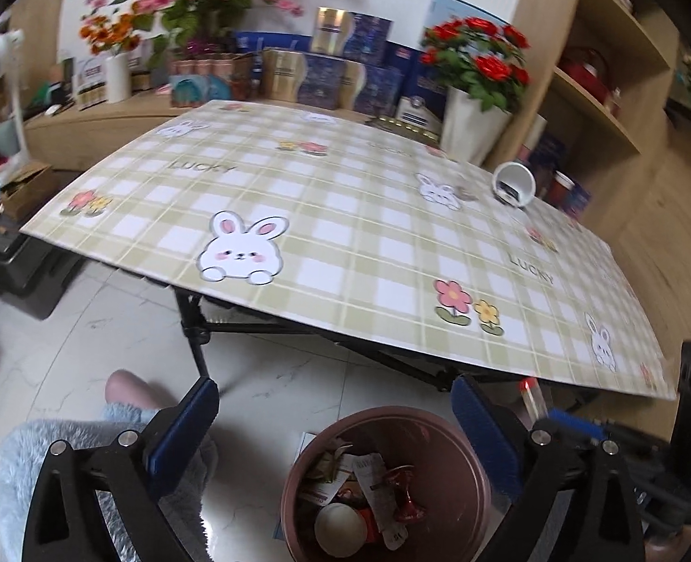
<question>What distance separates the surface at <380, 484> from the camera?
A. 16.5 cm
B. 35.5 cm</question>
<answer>B.</answer>
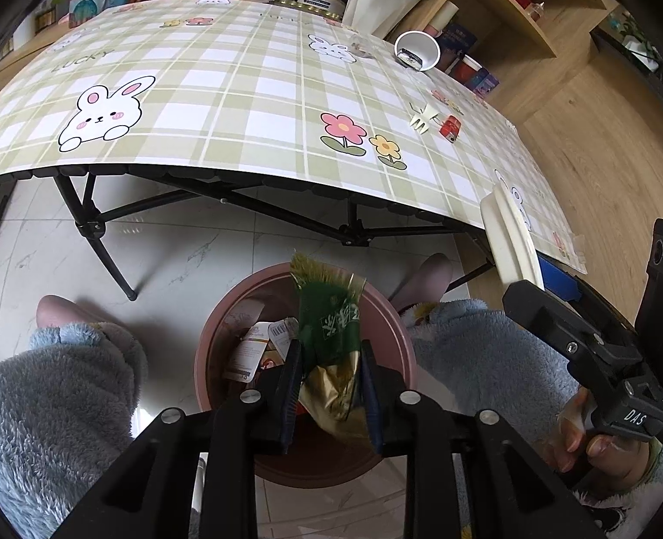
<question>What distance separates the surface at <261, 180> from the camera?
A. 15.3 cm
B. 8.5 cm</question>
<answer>A.</answer>
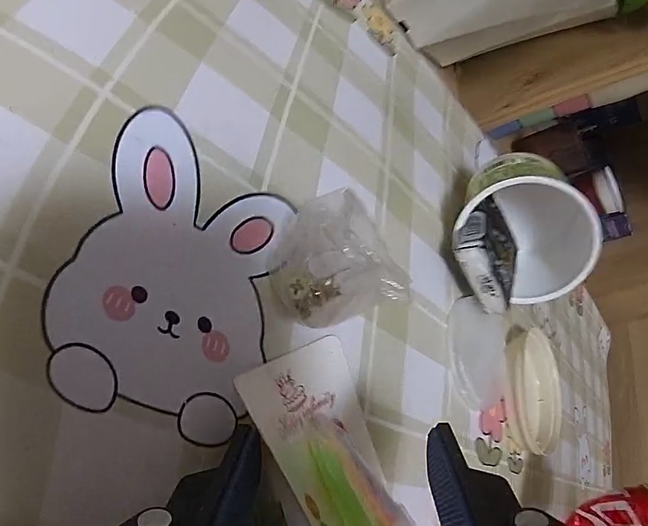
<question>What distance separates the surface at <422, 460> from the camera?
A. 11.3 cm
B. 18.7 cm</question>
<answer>B.</answer>
